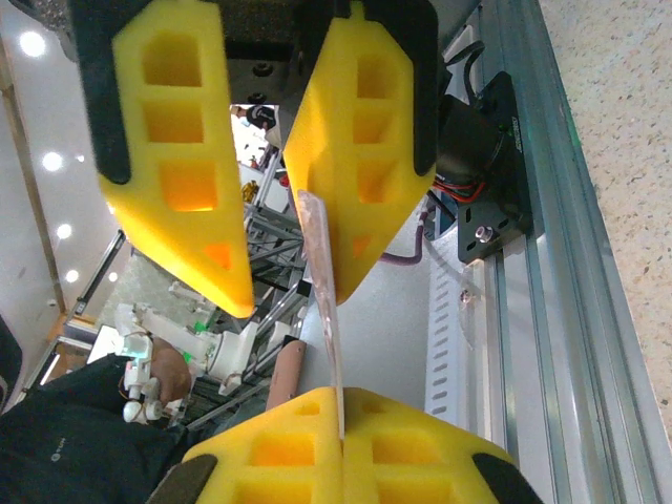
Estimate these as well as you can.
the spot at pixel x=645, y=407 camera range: 179 mm
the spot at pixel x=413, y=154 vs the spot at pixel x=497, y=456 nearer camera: the spot at pixel x=497, y=456
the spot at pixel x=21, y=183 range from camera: 3688 mm
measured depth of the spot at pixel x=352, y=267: 94 mm
